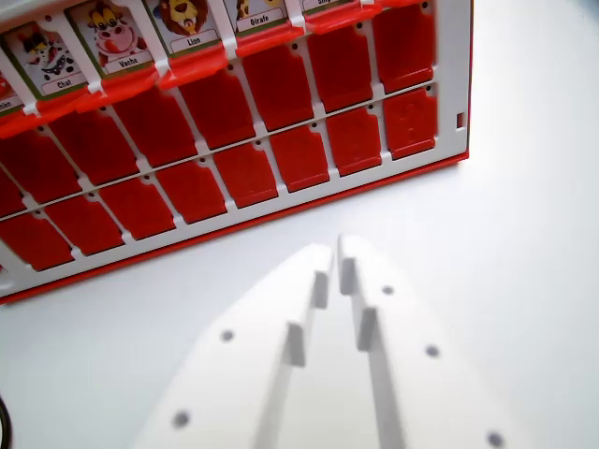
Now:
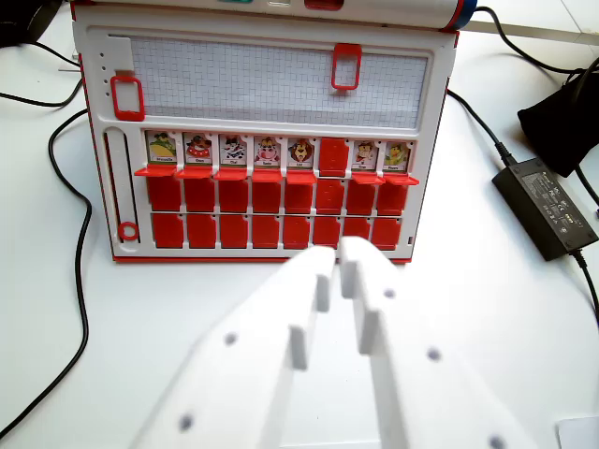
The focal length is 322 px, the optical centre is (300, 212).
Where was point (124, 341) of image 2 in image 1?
[56, 416]
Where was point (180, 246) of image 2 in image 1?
[70, 258]
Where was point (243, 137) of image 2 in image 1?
[45, 24]
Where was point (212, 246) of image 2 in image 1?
[120, 242]
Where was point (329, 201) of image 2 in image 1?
[284, 97]
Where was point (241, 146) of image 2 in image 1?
[57, 45]
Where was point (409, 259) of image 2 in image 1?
[464, 154]
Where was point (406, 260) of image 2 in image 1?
[459, 157]
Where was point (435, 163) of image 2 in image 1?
out of view
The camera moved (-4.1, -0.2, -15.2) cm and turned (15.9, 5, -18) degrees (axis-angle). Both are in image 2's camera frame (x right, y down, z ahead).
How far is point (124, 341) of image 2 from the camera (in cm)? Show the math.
In image 1: (56, 416)
Lens distortion: small
Corrected for the turn = (56, 416) rotated by (-15.9, -5, 18) degrees = (-144, 468)
Parallax in x = -144 - 124 = -268 px
Pixels from centre = -144 - 300 = -444 px
Depth = (focal length * move right - pixels from centre * move ahead) / parallax = (322 * (-4.1) - (-444) * (-15.2)) / (-268) = (-1320.2 - 6748.8) / (-268) = -8069 / (-268) = 30.1 cm
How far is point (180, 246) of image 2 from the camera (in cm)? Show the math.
In image 1: (70, 258)
Lens distortion: small
Corrected for the turn = (70, 258) rotated by (-15.9, -5, 18) degrees = (-7, 270)
Parallax in x = -7 - 180 = -187 px
Pixels from centre = -7 - 300 = -307 px
Depth = (focal length * move right - pixels from centre * move ahead) / parallax = (322 * (-4.1) - (-307) * (-15.2)) / (-187) = (-1320.2 - 4666.4) / (-187) = -5986.6 / (-187) = 32.0 cm
